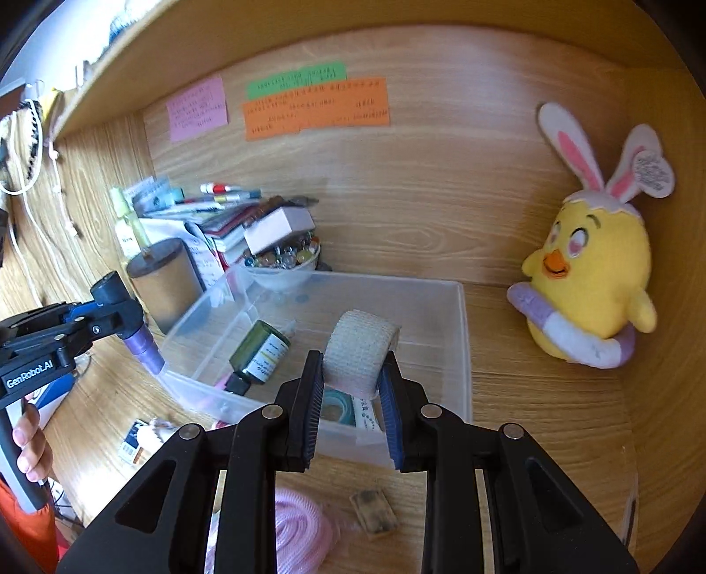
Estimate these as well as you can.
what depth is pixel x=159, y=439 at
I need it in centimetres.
17.2
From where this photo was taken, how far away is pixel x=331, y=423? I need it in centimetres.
14.5
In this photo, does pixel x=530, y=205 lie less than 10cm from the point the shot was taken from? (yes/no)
no
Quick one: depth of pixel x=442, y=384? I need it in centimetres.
23.6
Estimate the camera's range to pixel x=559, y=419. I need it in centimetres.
17.7
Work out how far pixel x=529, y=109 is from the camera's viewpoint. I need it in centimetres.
20.0
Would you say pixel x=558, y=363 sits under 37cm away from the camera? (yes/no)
yes
